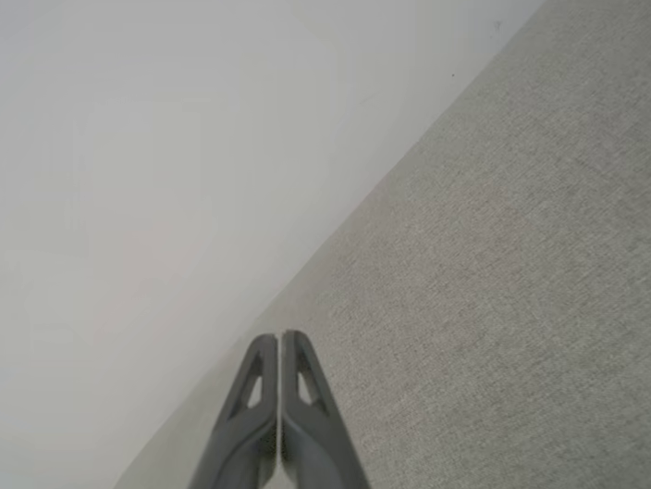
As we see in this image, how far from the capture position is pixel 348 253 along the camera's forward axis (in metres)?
0.381

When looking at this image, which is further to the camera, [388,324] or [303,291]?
[303,291]

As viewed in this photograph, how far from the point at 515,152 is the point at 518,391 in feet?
0.480

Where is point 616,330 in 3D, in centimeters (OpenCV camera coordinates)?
(10.8, 3.2, 18.2)

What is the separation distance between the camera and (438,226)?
0.299m

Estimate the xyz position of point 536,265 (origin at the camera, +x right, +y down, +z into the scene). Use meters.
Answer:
(0.097, 0.010, 0.224)

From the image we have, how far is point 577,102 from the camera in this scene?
10.56 inches

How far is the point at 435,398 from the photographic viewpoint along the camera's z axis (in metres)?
0.227

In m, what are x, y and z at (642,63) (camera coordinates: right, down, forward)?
(0.157, -0.090, 0.246)

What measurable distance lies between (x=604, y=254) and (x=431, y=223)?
0.385 ft

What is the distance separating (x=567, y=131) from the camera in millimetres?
259

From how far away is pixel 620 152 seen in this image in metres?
0.224

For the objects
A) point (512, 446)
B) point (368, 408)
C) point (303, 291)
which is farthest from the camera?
point (303, 291)

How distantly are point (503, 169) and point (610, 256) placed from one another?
0.099 m

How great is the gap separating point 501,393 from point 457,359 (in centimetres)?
3.0

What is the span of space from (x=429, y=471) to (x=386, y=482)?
0.084 ft

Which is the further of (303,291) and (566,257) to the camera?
(303,291)

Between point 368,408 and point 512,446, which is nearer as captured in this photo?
point 512,446

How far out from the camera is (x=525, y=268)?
0.751ft

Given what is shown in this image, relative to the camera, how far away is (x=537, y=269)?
0.734ft

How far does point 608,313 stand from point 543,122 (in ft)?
0.442

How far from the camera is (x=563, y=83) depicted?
0.287 meters

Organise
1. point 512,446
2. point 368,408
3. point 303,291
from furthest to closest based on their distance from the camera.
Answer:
point 303,291, point 368,408, point 512,446
